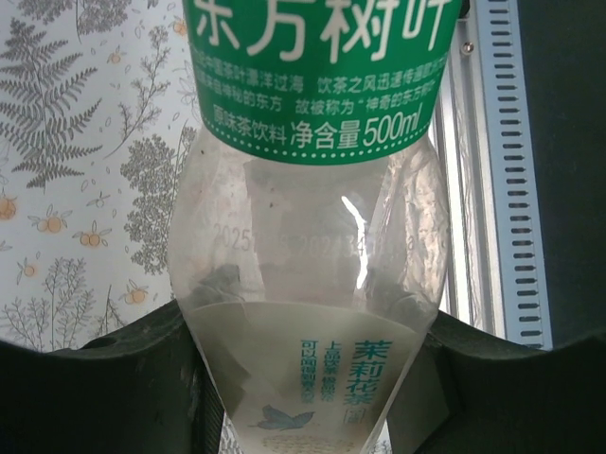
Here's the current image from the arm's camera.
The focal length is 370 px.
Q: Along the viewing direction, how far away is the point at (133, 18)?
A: 33.5 centimeters
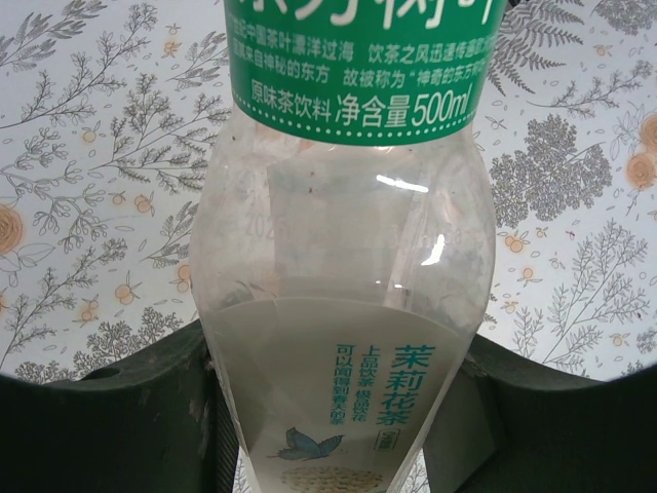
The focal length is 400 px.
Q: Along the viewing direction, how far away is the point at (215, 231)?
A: 7.8 centimeters
